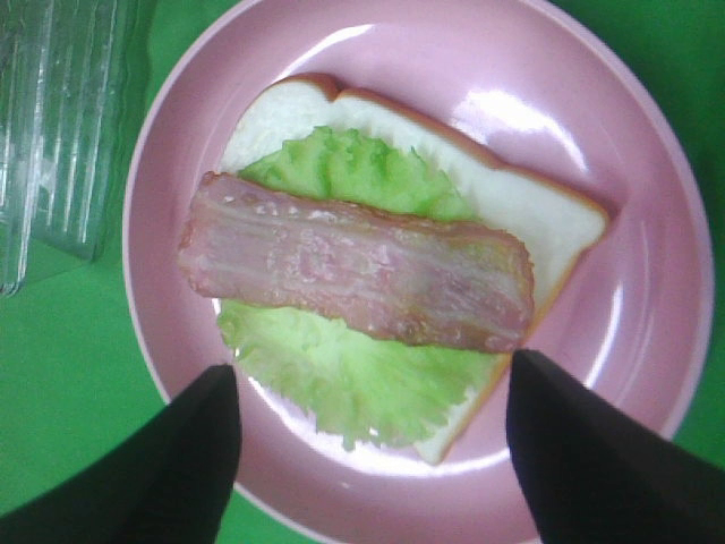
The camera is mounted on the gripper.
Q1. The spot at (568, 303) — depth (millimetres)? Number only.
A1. 195

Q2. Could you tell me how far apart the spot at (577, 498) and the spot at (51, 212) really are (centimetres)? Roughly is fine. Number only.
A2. 28

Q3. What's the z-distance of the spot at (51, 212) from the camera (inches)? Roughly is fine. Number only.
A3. 11

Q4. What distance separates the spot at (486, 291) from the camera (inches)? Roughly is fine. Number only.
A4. 7

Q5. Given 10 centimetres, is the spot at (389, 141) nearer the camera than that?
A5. no

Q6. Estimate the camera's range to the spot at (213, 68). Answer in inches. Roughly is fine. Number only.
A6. 8

